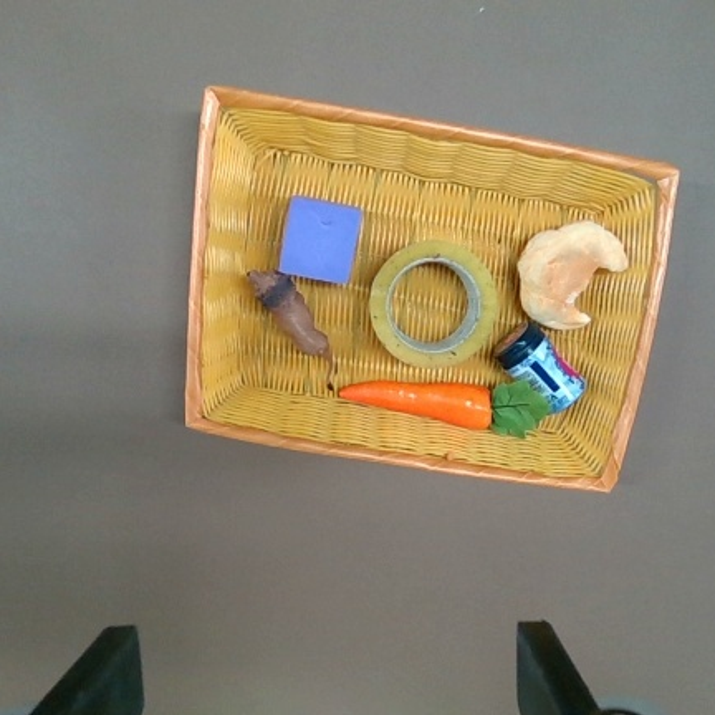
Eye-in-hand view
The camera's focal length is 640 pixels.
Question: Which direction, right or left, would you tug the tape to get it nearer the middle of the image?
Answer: Left

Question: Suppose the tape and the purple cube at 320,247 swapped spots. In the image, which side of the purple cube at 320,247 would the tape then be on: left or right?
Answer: Left

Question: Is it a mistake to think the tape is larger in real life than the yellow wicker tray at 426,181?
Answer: Yes

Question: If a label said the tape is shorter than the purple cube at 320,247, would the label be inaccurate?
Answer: Yes

